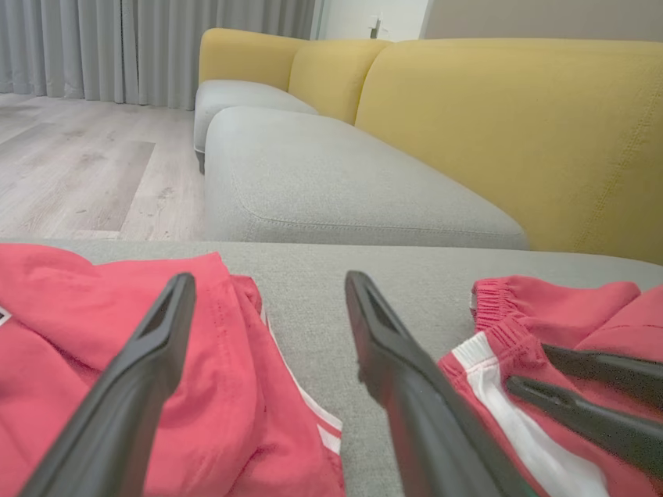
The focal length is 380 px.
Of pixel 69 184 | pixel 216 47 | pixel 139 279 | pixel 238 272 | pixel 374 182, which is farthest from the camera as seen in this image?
pixel 216 47

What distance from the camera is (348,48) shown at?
69.17 inches

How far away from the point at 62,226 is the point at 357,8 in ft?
7.149

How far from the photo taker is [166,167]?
1.704m

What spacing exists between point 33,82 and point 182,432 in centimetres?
375.4

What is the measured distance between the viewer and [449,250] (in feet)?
1.597

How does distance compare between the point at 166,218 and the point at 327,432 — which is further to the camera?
the point at 166,218

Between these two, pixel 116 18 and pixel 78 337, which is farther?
pixel 116 18

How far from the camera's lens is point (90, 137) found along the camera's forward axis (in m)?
1.935

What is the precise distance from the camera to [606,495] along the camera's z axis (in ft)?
0.599

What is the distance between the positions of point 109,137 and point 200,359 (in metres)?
2.282

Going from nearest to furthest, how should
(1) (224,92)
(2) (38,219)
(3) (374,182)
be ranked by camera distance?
1. (3) (374,182)
2. (2) (38,219)
3. (1) (224,92)

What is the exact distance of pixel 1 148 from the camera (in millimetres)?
1533

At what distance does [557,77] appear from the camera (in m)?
0.800

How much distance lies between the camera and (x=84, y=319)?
17.9cm

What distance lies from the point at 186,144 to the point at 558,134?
6.259 ft

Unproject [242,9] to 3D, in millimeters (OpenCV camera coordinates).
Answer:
(-722, -1964, 3056)

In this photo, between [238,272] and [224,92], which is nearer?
[238,272]

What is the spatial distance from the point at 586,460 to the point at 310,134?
961 millimetres

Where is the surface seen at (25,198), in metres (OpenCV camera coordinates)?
(-1.052, -0.177, 1.160)

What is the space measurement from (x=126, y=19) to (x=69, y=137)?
1.537 metres

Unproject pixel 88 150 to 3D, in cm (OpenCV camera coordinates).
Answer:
(-120.0, -49.3, 173.1)

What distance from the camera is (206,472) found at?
14.2cm
